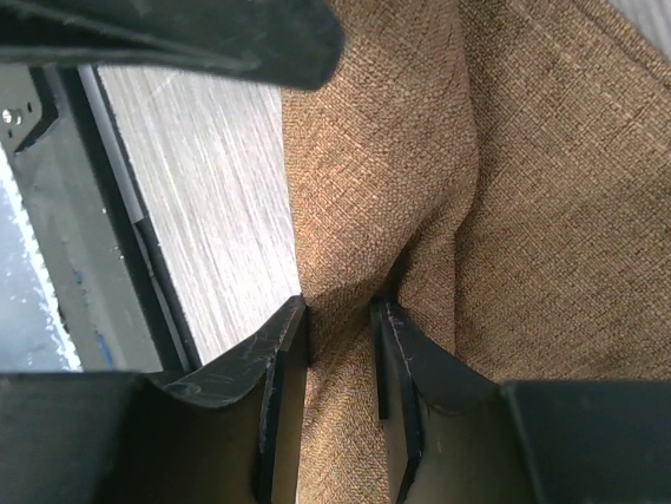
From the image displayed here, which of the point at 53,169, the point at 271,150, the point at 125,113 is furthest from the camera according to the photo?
the point at 53,169

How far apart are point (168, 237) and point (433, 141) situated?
0.166 meters

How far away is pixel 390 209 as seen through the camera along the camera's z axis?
11.4 cm

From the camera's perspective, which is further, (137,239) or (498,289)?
(137,239)

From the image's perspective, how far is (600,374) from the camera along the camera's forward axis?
12.0 cm

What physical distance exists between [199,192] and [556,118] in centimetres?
15.2

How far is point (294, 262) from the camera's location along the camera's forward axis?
183 millimetres

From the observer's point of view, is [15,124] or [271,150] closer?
[271,150]

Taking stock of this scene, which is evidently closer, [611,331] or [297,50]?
[297,50]

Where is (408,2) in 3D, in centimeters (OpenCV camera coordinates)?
(1.6, -5.4, 9.9)

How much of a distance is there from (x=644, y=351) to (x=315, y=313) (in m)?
0.086

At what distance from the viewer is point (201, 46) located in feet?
0.240

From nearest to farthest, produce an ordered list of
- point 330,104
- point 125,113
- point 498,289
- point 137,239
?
point 330,104 → point 498,289 → point 125,113 → point 137,239

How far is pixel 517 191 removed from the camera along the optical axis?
0.123 meters

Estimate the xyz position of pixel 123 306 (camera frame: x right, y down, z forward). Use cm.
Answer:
(-12.7, 3.3, 28.0)

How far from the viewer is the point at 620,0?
0.327 feet

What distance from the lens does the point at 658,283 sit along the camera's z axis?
0.352 feet

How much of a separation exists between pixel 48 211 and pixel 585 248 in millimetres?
320

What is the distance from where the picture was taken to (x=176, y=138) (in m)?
0.213

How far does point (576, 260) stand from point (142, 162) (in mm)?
203

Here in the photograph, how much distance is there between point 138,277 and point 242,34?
22.7 centimetres

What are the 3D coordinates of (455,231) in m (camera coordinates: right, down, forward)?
(0.034, -0.006, 0.130)

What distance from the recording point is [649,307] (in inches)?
4.31
